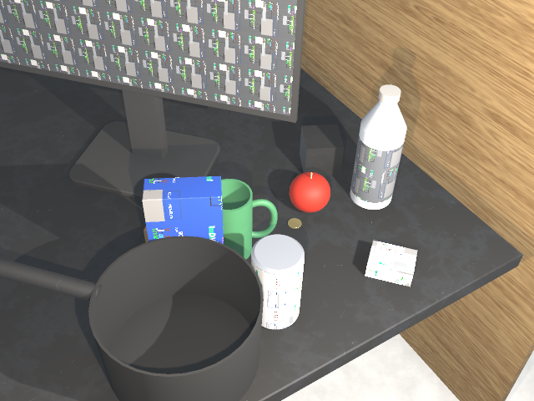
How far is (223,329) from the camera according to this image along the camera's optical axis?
0.835 metres

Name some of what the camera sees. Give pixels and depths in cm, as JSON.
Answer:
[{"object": "pot", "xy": [169, 318], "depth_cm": 84.6}, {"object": "can", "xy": [279, 278], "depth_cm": 76.3}]

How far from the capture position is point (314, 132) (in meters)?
1.052

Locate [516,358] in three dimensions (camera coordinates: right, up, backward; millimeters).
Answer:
(523, -331, -1323)

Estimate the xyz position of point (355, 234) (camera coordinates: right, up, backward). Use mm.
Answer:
(136, -52, -970)

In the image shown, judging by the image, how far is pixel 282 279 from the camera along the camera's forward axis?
0.765 m

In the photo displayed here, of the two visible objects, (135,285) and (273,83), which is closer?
(135,285)

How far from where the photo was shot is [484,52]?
43.50 inches

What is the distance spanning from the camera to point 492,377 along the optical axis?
1.418 meters

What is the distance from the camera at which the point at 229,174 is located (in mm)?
1064

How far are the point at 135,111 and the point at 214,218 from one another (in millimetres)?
316

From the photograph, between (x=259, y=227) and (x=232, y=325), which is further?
(x=259, y=227)

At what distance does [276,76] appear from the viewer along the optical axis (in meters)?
0.882

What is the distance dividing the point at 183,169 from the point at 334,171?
0.253 metres

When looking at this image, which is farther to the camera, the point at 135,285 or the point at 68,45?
the point at 68,45

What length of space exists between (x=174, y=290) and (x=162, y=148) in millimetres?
288

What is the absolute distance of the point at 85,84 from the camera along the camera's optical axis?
1.245m

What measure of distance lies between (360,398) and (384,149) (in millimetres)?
858
